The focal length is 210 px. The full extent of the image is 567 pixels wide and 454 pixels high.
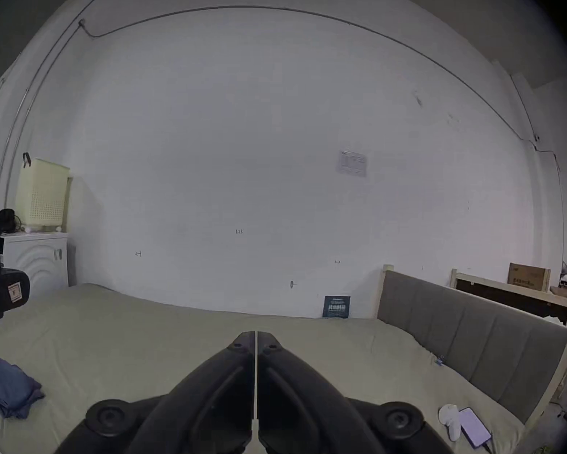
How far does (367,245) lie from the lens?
1272 mm

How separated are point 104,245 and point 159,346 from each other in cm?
93.5

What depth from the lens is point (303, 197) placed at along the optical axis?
1.22m

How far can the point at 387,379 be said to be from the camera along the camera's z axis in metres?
0.51

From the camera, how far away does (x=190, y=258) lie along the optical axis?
1.11 metres

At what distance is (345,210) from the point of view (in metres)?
1.26

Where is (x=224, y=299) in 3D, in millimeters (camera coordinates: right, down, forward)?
(-341, 427, 1128)

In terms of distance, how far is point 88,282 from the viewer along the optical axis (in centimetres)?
98.5

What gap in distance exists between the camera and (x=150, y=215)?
1086mm

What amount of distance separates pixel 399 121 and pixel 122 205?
6.911 ft

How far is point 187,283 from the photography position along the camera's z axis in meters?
1.10

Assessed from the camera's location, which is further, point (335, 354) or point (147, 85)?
point (147, 85)

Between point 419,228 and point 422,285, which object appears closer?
point 422,285

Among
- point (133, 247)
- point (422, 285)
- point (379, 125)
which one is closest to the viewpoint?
point (422, 285)

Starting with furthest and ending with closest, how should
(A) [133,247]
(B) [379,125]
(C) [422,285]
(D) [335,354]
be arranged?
1. (B) [379,125]
2. (A) [133,247]
3. (C) [422,285]
4. (D) [335,354]

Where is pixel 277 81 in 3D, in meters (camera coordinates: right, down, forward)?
(-0.009, -1.023, 1.228)

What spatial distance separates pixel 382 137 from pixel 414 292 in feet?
3.49

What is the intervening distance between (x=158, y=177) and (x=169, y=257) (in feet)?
1.66

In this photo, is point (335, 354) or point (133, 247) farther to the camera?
point (133, 247)

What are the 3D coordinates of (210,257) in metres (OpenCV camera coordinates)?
(-0.421, 0.172, 1.129)

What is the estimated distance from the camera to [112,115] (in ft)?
3.43

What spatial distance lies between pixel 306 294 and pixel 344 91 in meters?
1.45

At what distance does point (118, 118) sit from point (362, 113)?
1.78 metres
